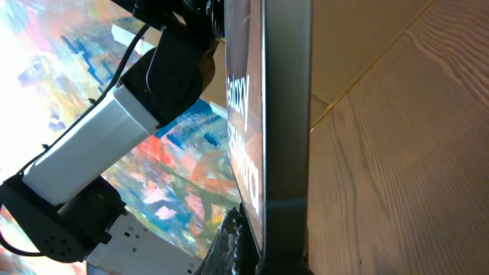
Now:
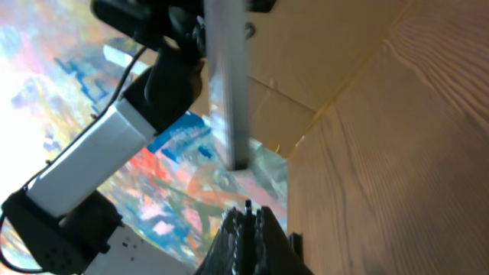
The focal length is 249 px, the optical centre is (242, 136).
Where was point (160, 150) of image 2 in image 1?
[165, 136]
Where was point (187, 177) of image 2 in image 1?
[191, 164]
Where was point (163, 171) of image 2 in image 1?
[167, 157]
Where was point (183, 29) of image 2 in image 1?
moved
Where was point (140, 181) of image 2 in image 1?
[144, 165]
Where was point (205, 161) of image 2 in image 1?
[210, 149]
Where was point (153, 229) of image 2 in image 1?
[156, 214]
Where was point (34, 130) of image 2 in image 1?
[40, 109]
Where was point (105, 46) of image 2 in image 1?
[114, 26]
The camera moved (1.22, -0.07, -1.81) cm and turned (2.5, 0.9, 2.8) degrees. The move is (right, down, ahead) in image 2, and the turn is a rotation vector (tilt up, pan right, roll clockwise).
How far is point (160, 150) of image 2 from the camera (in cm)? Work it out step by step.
Same point in image 1: (165, 136)
Lens distortion: small
With the camera's turn undone = (165, 136) rotated by (-2.5, -0.9, -2.8) degrees = (161, 151)
Parallax in x = 161 - 160 = 1 px, too small to triangulate
Estimated depth ≈ 101.8 cm
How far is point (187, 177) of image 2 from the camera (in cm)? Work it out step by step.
Same point in image 1: (191, 164)
Lens distortion: small
With the camera's turn undone = (191, 164) rotated by (-2.5, -0.9, -2.8) degrees = (188, 178)
Parallax in x = 188 - 187 = 1 px, too small to triangulate
Estimated depth ≈ 107.7 cm
